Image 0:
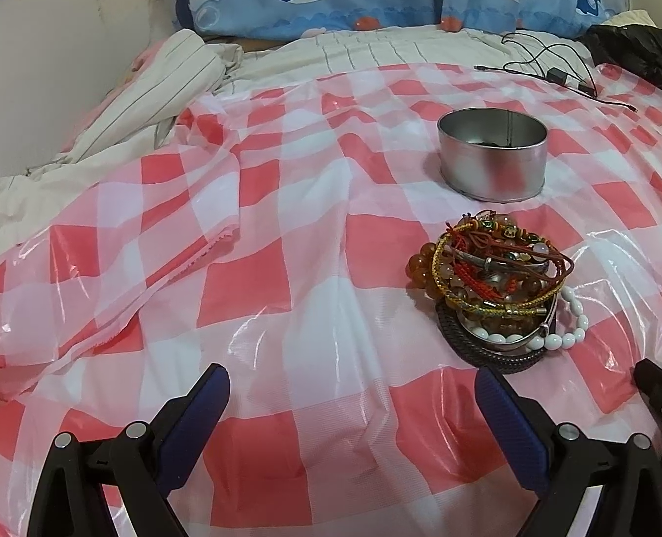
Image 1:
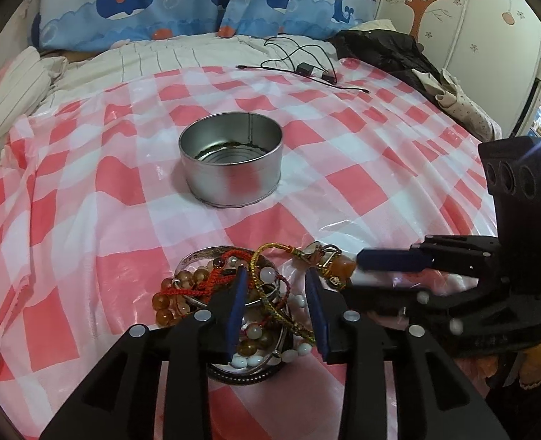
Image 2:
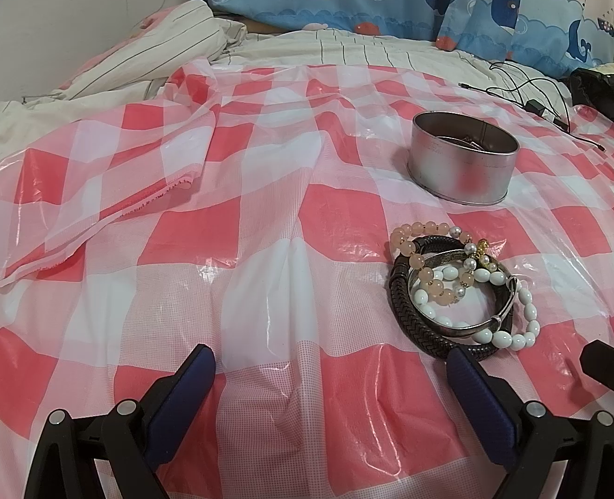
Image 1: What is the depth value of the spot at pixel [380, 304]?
4.0 inches

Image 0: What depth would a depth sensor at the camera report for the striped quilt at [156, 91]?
18.4 inches

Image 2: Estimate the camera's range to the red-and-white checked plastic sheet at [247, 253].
5.4 inches

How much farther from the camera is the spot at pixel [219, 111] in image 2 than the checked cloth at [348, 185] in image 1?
2.9 inches

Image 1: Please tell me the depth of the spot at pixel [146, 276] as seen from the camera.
5.1 inches

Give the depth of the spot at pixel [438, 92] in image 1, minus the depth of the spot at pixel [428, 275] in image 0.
11.7 inches

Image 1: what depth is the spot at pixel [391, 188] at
9.0 inches

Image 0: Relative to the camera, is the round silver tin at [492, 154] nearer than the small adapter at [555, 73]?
yes

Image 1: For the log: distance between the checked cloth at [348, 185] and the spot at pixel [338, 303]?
6.3 inches

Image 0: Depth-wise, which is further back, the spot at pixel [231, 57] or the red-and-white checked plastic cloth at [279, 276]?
the spot at pixel [231, 57]

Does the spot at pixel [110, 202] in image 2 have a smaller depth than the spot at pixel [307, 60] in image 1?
yes

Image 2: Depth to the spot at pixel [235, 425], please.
3.5 inches

